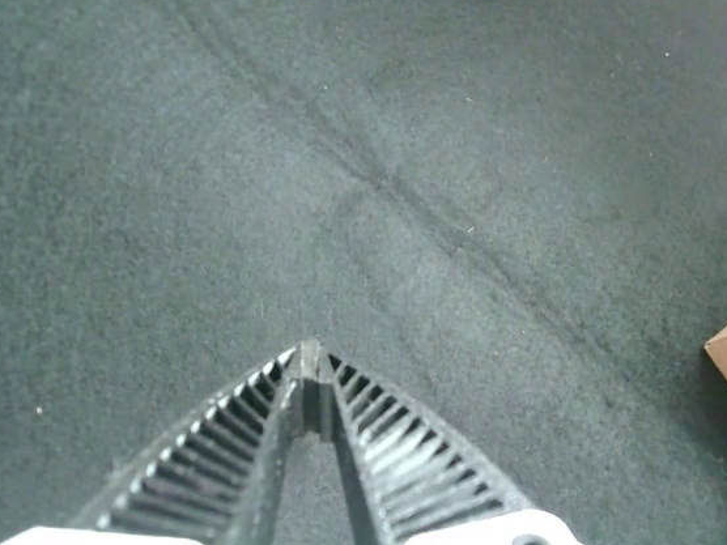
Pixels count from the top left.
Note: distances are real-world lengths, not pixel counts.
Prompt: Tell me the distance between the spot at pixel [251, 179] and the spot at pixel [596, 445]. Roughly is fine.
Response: 13 cm

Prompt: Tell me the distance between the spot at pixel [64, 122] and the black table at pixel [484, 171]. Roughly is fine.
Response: 14 cm

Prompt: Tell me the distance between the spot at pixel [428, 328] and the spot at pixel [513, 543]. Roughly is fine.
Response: 11 cm

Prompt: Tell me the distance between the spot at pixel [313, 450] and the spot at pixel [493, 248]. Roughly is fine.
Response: 9 cm

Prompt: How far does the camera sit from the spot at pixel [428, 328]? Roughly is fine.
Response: 18 cm

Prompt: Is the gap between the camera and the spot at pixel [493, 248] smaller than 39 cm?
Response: yes

